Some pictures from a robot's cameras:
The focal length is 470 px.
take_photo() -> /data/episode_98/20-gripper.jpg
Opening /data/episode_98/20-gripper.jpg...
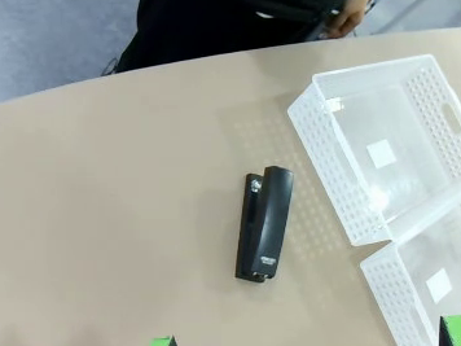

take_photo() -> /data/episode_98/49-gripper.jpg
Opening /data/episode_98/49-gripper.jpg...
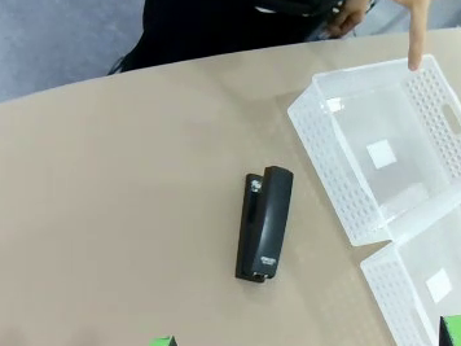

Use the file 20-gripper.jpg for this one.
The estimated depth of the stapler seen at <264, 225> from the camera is 46 centimeters.
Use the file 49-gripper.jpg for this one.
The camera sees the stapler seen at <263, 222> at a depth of 46 centimeters.
